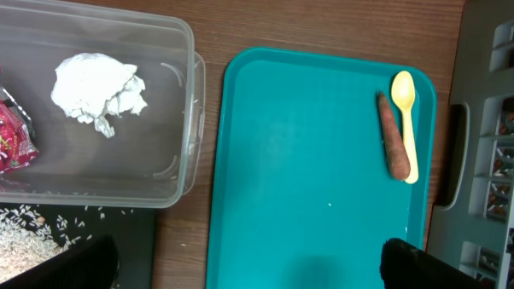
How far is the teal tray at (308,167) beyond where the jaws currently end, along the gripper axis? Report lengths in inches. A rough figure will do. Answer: 10
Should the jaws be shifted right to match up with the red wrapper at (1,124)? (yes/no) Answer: no
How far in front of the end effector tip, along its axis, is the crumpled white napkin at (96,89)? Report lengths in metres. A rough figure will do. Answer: 0.24
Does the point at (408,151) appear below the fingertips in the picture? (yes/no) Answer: no
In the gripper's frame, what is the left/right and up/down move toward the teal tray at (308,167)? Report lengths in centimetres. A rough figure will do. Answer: right by 8, down by 12
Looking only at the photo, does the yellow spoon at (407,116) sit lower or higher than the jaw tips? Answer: higher
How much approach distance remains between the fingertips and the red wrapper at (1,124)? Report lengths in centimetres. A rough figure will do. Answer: 22
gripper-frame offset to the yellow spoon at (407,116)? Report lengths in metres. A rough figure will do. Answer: right by 0.22, down by 0.06, forward by 0.30
